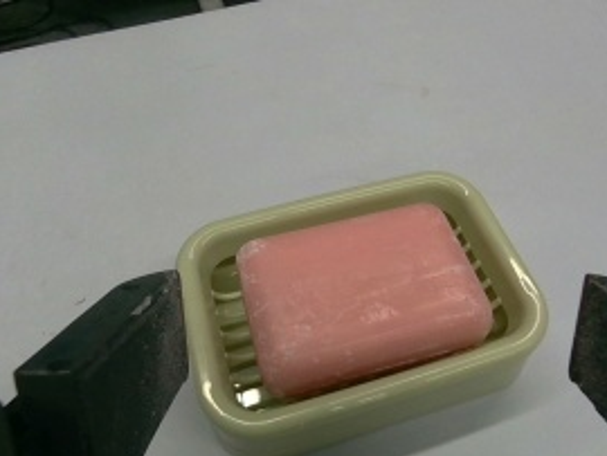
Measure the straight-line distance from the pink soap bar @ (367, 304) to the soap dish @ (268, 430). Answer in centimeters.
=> My estimate is 4.9 cm.
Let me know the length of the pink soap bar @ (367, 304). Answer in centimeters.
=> around 7.4 cm
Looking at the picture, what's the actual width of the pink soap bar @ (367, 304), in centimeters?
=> Around 5.3 cm across.
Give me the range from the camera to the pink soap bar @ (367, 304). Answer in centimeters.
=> I'd estimate 15.5 cm.
